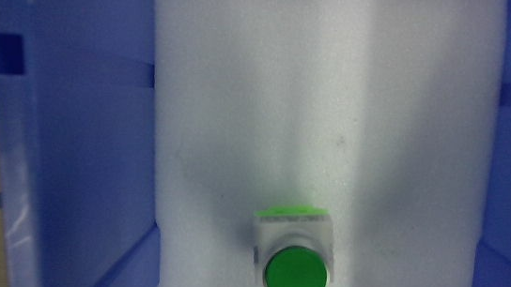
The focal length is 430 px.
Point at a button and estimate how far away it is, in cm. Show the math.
Position in the image: (294, 262)
Edge pixels: (264, 276), (327, 276)
Apparent size = 327 − 264 = 63 px
Real size ≈ 2.7 cm
Depth = focal length × real size / apparent size = 430 × 2.7 / 63 = 18.4 cm
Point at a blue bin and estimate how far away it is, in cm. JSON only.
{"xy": [80, 182], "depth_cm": 15.5}
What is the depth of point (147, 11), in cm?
21.7
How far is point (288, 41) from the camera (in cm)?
23.4
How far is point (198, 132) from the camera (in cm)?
24.1
